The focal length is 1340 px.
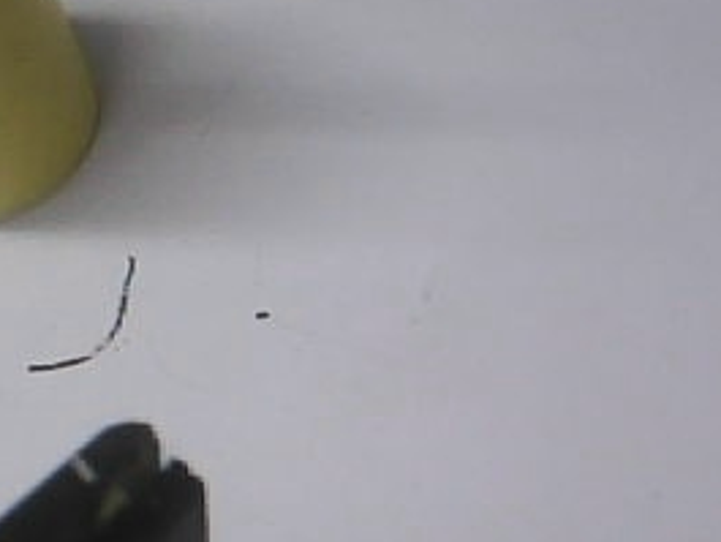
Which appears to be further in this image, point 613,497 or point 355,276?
point 355,276

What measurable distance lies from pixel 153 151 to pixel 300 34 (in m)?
0.052

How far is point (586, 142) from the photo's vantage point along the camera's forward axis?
1.189ft

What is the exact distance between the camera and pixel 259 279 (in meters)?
0.351

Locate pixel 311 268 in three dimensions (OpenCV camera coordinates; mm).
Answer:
(-12, -1, 352)

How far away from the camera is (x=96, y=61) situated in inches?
14.76

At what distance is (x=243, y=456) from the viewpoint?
0.335 metres

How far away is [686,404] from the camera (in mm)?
335

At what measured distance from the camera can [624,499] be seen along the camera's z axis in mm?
327

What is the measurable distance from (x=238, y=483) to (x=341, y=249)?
0.064 m

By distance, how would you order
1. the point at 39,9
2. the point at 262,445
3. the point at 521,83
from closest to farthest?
the point at 39,9 < the point at 262,445 < the point at 521,83

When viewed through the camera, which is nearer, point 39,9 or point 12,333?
point 39,9

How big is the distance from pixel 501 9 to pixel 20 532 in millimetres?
302

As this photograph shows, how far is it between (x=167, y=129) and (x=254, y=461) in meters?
0.094

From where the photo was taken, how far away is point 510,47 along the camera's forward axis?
0.374 metres

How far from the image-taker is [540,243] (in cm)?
35.2

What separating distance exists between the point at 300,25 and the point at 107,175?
6.7 cm

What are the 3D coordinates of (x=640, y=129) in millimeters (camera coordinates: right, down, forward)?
(77, -39, 364)

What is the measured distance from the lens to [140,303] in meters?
0.350

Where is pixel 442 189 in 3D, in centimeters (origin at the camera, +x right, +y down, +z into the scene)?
(2.2, -2.2, 35.9)

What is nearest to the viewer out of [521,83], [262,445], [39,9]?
[39,9]

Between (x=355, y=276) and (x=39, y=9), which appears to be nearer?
(x=39, y=9)
